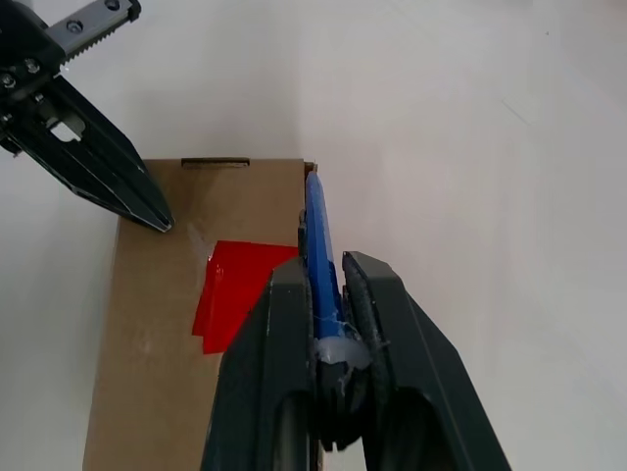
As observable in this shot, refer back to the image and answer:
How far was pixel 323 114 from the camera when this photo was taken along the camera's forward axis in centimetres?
27.2

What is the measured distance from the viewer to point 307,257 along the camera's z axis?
0.091m

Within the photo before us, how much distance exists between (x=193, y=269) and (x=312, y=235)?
0.089 meters

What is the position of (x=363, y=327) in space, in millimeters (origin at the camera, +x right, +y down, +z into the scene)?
(10, 16, 69)

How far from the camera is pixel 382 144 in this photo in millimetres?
261

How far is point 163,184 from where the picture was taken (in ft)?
0.604

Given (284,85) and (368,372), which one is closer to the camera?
(368,372)

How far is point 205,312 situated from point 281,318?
10.5cm

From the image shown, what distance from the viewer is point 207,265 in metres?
0.170

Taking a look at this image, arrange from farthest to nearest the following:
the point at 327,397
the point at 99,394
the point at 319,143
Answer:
the point at 319,143 → the point at 99,394 → the point at 327,397

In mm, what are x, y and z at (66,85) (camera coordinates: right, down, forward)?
(-102, -63, 161)

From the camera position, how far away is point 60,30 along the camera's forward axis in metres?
0.156

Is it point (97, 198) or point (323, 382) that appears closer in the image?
point (323, 382)

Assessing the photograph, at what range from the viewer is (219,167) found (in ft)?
0.612

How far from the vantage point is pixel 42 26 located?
0.493 ft

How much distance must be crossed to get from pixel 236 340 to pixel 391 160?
8.43 inches

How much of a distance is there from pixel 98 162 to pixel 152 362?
87 mm

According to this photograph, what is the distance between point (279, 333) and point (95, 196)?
133 mm

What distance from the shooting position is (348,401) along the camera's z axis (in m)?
0.060

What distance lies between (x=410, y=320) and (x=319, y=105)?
0.766ft

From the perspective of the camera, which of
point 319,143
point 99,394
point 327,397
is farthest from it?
point 319,143

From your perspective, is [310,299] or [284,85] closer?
[310,299]

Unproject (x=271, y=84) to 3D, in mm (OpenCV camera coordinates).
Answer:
(-27, -109, 280)
